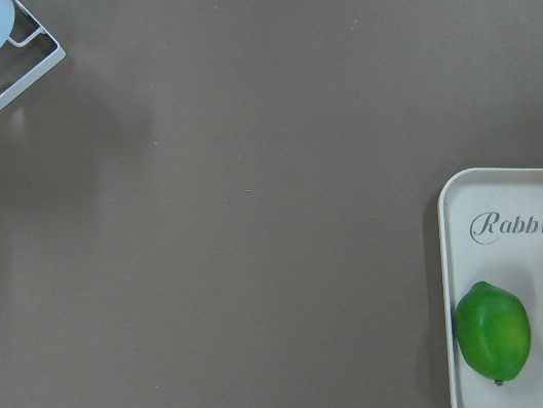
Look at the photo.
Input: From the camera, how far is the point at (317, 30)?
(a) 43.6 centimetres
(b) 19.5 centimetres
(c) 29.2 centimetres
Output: a
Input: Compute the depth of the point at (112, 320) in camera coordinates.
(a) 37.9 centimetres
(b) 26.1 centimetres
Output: a
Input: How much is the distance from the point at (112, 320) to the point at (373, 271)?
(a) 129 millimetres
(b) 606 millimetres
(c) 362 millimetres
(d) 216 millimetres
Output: d
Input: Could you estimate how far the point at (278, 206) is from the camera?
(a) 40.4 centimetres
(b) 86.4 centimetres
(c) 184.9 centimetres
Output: a
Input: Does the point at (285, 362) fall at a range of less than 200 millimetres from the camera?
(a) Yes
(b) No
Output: b
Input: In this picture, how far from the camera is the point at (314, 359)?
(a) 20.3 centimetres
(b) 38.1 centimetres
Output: b
